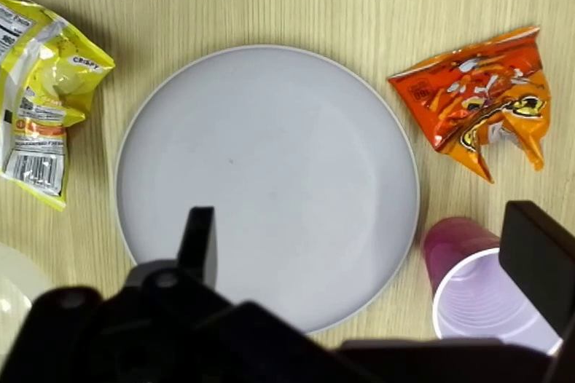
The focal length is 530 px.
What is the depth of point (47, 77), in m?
0.422
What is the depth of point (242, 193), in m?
0.475
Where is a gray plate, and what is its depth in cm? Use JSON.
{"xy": [265, 156], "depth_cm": 46.6}
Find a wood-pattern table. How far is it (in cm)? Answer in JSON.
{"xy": [261, 4], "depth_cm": 44.3}
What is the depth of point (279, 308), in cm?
49.5
